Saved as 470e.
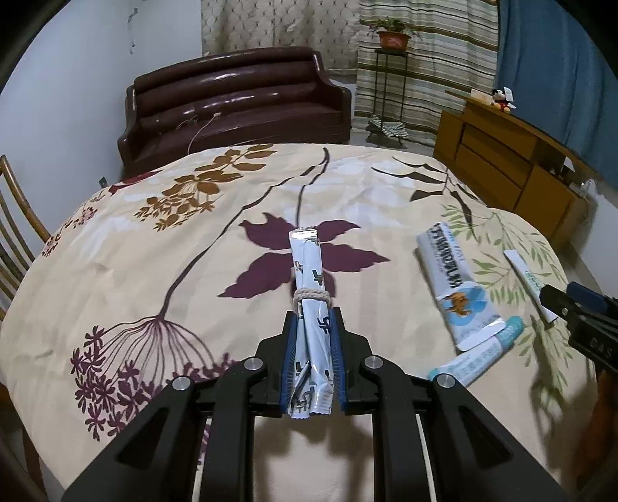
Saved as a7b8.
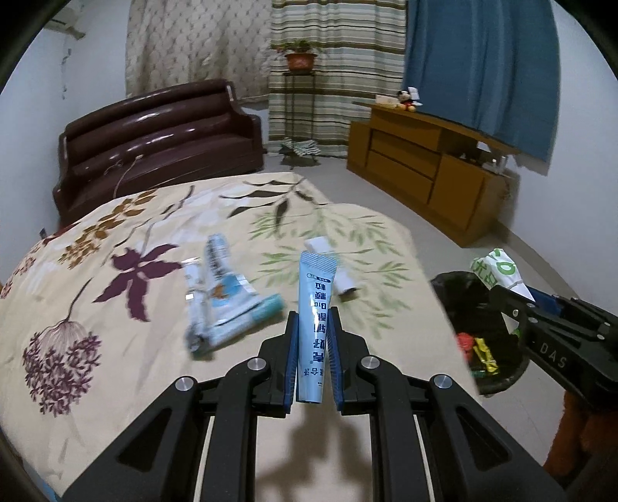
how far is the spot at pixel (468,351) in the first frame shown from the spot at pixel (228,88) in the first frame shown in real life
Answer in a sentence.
From the spot at pixel (228,88) in the first frame shown to the spot at pixel (468,351) in the first frame shown it is 239.2 centimetres.
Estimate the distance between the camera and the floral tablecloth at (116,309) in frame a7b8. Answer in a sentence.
From the lens, the floral tablecloth at (116,309) in frame a7b8 is about 18.5 centimetres away.
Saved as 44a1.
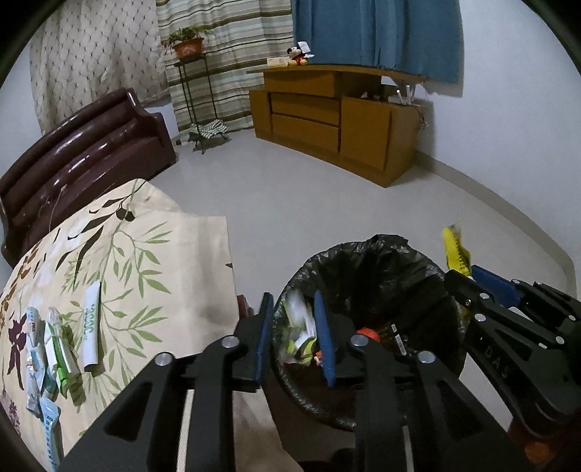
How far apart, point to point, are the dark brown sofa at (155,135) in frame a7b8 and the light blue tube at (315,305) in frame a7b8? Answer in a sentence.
The 3D distance between the dark brown sofa at (155,135) in frame a7b8 and the light blue tube at (315,305) in frame a7b8 comes to 241.2 centimetres.
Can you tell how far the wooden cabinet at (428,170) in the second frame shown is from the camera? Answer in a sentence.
Along the camera's viewing axis, the wooden cabinet at (428,170) in the second frame shown is 133.0 centimetres out.
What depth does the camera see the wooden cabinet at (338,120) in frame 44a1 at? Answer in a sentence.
The camera's distance to the wooden cabinet at (338,120) in frame 44a1 comes out to 118.4 centimetres.
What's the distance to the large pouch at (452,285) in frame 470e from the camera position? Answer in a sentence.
In camera coordinates, the large pouch at (452,285) in frame 470e has a depth of 15.1 centimetres.
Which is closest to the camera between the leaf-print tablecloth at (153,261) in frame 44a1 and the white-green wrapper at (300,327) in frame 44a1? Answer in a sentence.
When the leaf-print tablecloth at (153,261) in frame 44a1 and the white-green wrapper at (300,327) in frame 44a1 are compared by distance to the camera, the closer is the leaf-print tablecloth.
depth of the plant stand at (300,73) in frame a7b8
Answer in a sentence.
The depth of the plant stand at (300,73) in frame a7b8 is 168.2 centimetres.
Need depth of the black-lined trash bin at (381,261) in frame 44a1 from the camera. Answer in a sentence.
The distance between the lens and the black-lined trash bin at (381,261) in frame 44a1 is 29.8 centimetres.
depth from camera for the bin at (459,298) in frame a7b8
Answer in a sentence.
The estimated depth of the bin at (459,298) in frame a7b8 from the camera is 40.2 centimetres.
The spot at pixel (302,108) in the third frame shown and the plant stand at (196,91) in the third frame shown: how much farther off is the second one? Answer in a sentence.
The plant stand at (196,91) in the third frame shown is farther from the camera than the spot at pixel (302,108) in the third frame shown by 33.7 centimetres.
